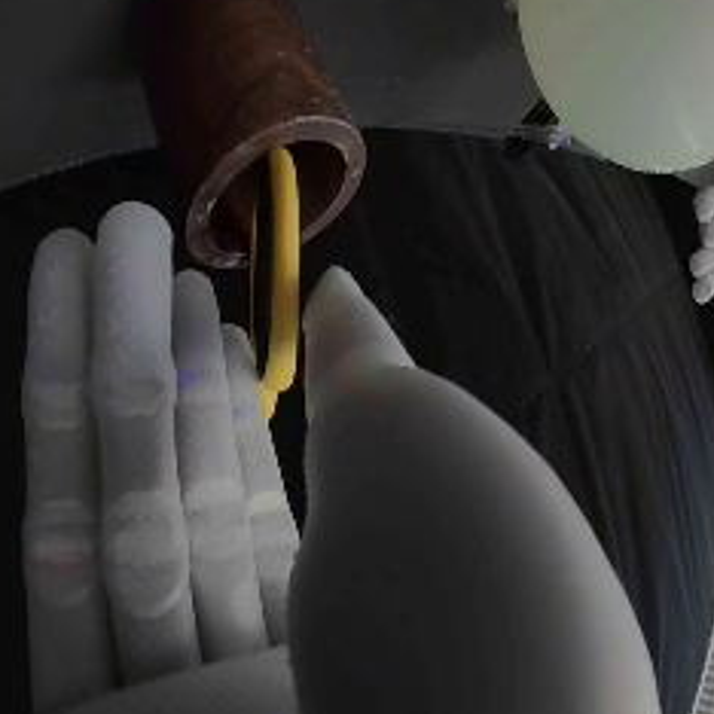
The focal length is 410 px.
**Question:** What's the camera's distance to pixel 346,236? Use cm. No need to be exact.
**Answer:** 69 cm

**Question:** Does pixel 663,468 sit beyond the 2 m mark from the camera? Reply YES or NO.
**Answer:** NO

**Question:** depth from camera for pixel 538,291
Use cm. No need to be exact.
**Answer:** 100 cm

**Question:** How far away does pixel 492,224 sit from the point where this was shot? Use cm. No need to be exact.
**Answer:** 96 cm

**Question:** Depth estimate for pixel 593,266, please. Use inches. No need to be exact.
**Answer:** 50 in

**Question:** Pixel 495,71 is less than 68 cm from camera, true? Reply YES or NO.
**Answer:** YES

